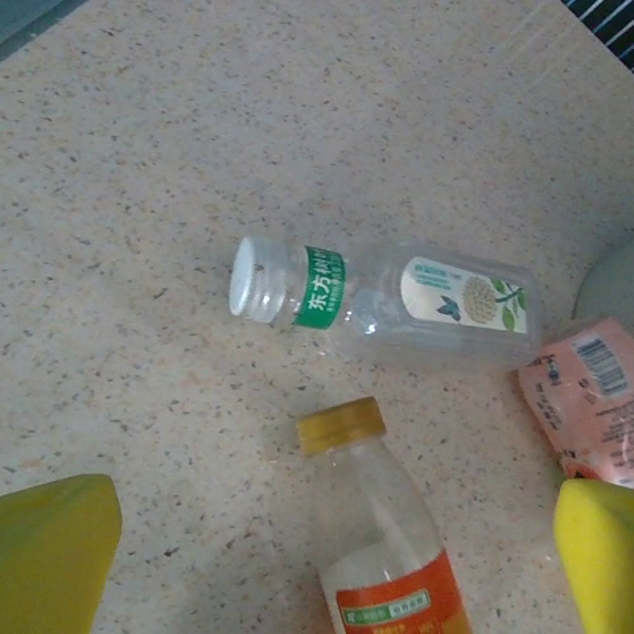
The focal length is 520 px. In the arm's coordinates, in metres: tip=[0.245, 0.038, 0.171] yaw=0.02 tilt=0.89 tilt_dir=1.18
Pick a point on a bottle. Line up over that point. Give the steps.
Bottle: pixel (382, 558)
Where the gripper would land: (178, 494)
Error right in the picture ≈ 0.077 m
Error up in the picture ≈ -0.025 m
Picture right, in the arm's axes = (cos(yaw), sin(yaw)) = (cos(0.02), sin(0.02)) = (1.000, 0.020)
Picture up, in the arm's axes = (-sin(yaw), cos(yaw)) = (-0.020, 1.000)
Move = error right · picture right + error up · picture up = 0.077 · (1.000, 0.020) + (-0.025) · (-0.020, 1.000) = (0.077, -0.023) m
Goal = tip + move = (0.245, 0.038) + (0.077, -0.023) = (0.322, 0.015) m
Length of the move = √(0.077² + (-0.023)²) = 0.080 m
Lined up before the move (within 0.02 m)? 0.080 ≥ 0.02, so no
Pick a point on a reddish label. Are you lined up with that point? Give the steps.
Reddish label: pixel (414, 604)
Where the gripper would land: (178, 494)
Error right in the picture ≈ 0.087 m
Error up in the picture ≈ -0.042 m
Picture right, in the arm's axes = (cos(yaw), sin(yaw)) = (cos(0.02), sin(0.02)) = (1.000, 0.020)
Picture up, in the arm's axes = (-sin(yaw), cos(yaw)) = (-0.020, 1.000)
Move = error right · picture right + error up · picture up = 0.087 · (1.000, 0.020) + (-0.042) · (-0.020, 1.000) = (0.088, -0.040) m
Goal = tip + move = (0.245, 0.038) + (0.088, -0.040) = (0.333, -0.002) m
Length of the move = √(0.088² + (-0.040)²) = 0.097 m
Lined up (within 0.02 m)? 0.097 ≥ 0.02, so no
